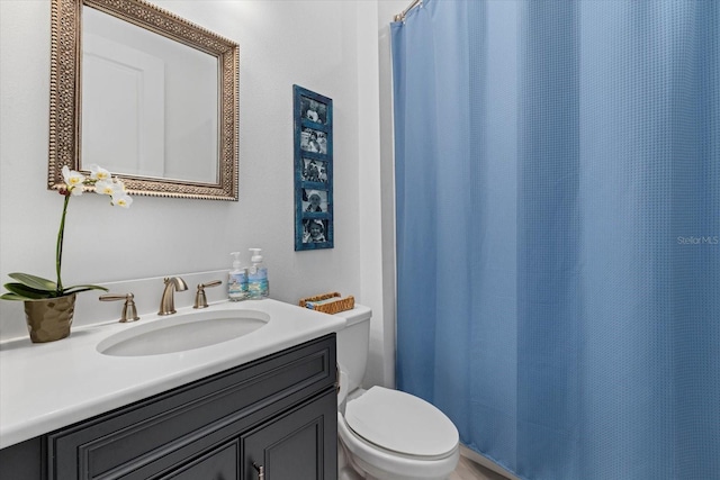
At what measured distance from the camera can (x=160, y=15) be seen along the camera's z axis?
1.02 metres

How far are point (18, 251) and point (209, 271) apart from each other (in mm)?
472

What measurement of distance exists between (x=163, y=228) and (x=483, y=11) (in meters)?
1.38

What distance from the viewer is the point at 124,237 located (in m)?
0.97

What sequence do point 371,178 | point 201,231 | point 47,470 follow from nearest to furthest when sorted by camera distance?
point 47,470 → point 201,231 → point 371,178

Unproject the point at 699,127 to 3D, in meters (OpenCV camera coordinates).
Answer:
(0.84, -0.28, 0.80)

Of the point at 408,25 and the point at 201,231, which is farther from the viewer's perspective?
the point at 408,25

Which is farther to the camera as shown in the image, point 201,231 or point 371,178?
point 371,178

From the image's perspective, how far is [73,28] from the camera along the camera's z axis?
87cm

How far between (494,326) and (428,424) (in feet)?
1.41

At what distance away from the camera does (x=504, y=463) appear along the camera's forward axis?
122cm

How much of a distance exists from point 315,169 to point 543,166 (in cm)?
93

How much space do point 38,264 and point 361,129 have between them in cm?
141

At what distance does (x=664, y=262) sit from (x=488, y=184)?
0.56 meters

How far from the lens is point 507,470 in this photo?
47.5 inches

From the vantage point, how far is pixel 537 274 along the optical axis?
1104 millimetres

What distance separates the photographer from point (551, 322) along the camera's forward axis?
108 cm

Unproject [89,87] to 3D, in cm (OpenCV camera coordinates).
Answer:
(-76, -43, 91)

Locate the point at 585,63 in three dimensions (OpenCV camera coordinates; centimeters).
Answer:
(67, -53, 97)

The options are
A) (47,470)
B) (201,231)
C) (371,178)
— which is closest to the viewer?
(47,470)

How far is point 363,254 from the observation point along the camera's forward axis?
1770 mm

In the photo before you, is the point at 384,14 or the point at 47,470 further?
the point at 384,14

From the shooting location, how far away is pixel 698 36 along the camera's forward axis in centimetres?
79
